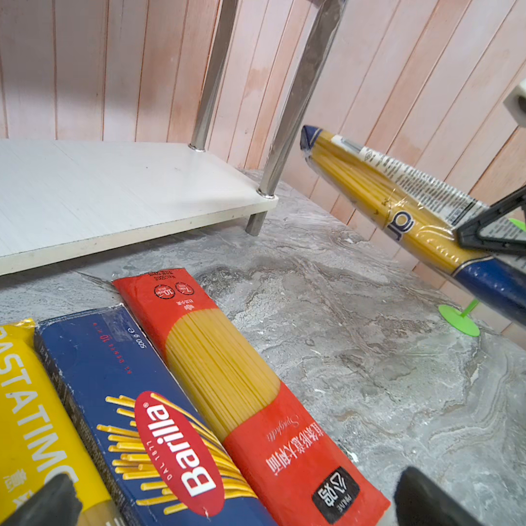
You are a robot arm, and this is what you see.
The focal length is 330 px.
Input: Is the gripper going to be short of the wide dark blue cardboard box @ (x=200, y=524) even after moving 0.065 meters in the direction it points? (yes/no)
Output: no
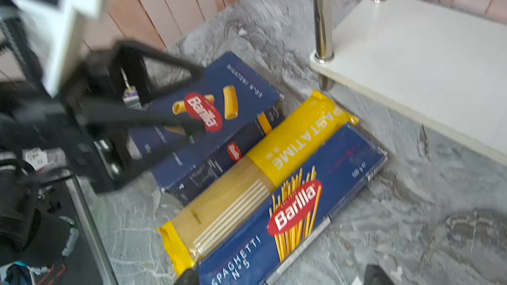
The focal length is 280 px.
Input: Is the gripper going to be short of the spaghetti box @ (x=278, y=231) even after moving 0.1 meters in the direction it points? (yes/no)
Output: yes
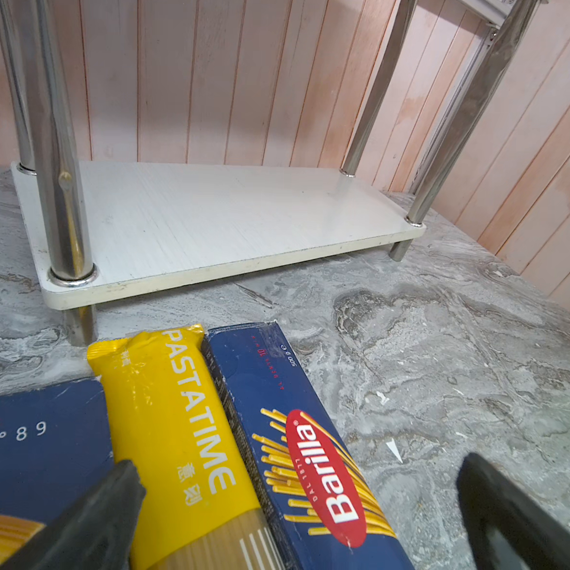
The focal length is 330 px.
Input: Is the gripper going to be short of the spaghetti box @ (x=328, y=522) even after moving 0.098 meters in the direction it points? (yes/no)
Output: no
